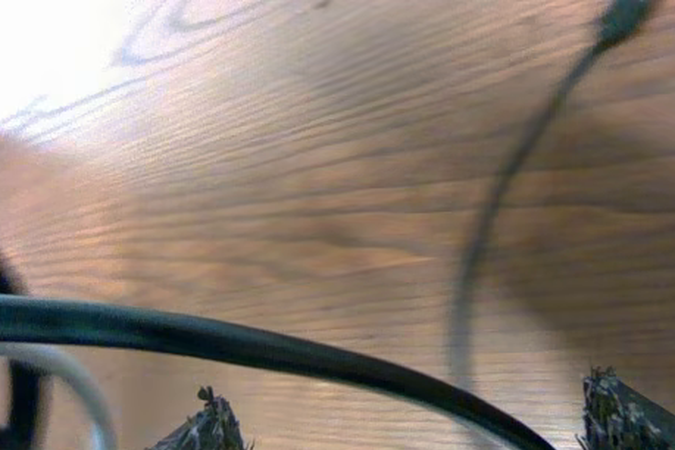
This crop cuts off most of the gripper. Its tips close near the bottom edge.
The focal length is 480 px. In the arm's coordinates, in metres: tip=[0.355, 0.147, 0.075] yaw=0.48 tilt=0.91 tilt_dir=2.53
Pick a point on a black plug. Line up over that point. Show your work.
Black plug: at (618, 24)
Spot straight below the gripper: (531, 437)
Gap right in the image ≈ 0.051 m
Gap up in the image ≈ 0.153 m
Image right, in the arm's axes = (cos(yaw), sin(yaw)) = (cos(0.48), sin(0.48)) = (0.887, 0.462)
Image up, in the arm's axes = (-sin(yaw), cos(yaw)) = (-0.462, 0.887)
Move = gap right × image right + gap up × image up = 0.051 × (0.887, 0.462) + 0.153 × (-0.462, 0.887) = (-0.025, 0.159) m
Goal = tip + move = (0.355, 0.147) + (-0.025, 0.159) = (0.330, 0.306) m
Distance to move = √((-0.025)² + 0.159²) = 0.161 m
Lined up to begin with (within 0.02 m)? 0.161 ≥ 0.02, so no
